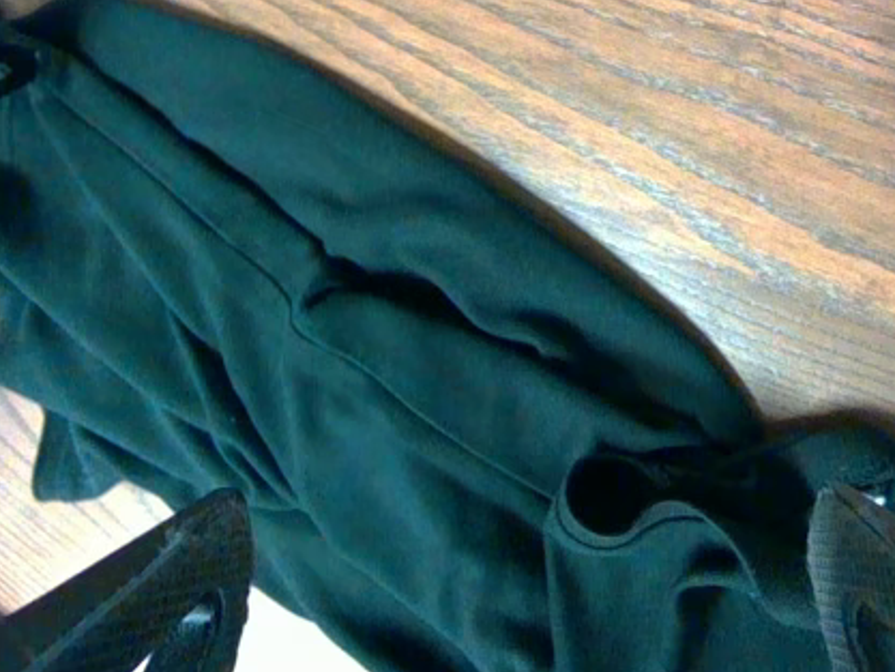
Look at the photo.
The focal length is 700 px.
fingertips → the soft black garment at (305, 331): 8.5 inches
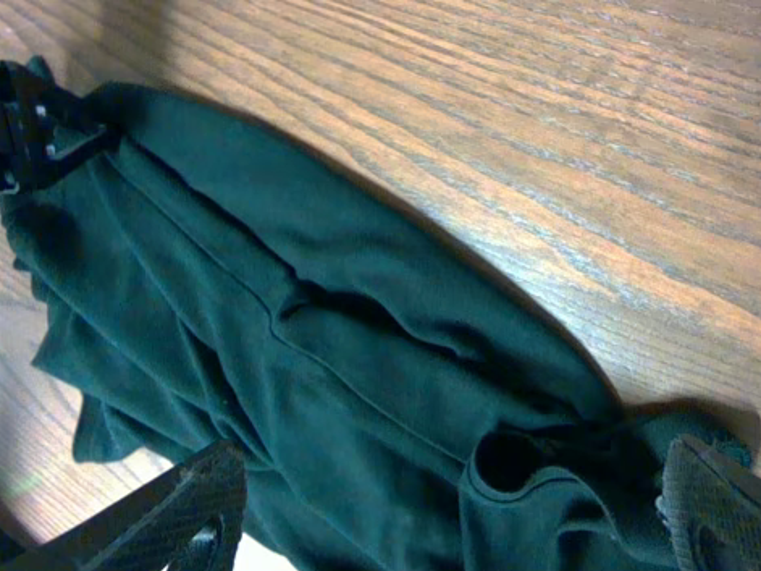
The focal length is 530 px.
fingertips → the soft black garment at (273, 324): 8.9 inches
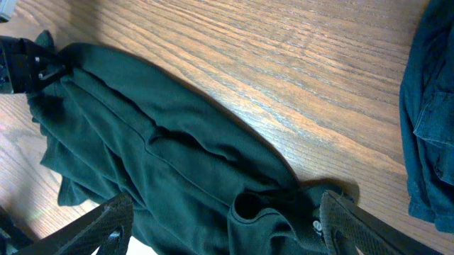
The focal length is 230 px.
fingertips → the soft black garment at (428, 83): 8.6 inches
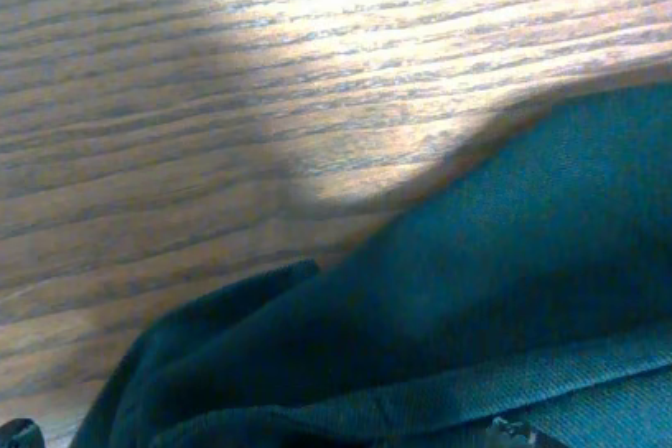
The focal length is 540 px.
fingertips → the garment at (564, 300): 4.1 inches
